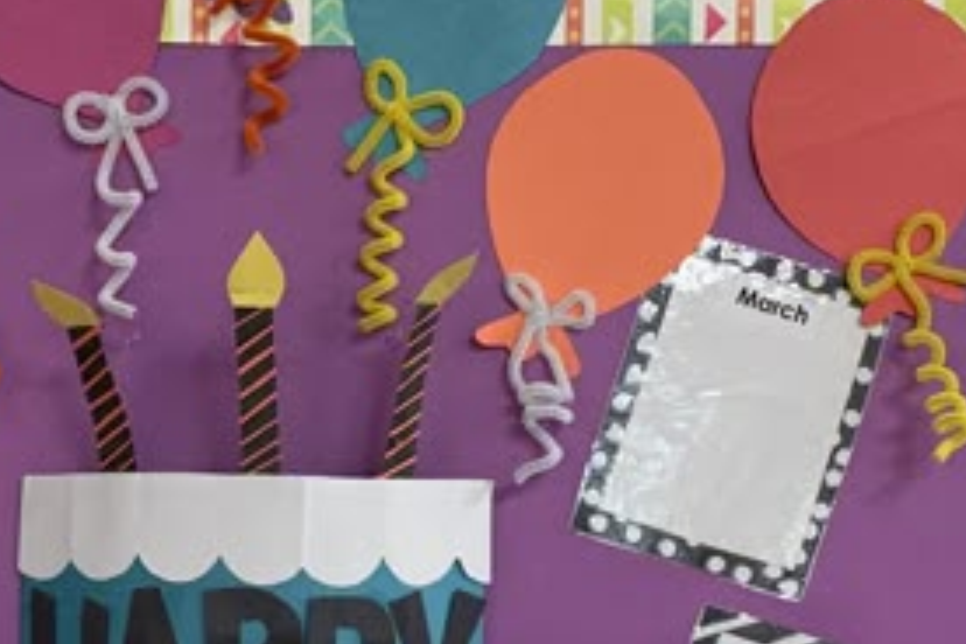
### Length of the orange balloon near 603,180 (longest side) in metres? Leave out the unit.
0.16

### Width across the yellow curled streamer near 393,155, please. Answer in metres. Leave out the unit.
0.05

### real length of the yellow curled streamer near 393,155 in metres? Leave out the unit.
0.12

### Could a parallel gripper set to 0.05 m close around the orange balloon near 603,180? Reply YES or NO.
NO.

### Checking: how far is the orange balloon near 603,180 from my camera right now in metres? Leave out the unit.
1.41

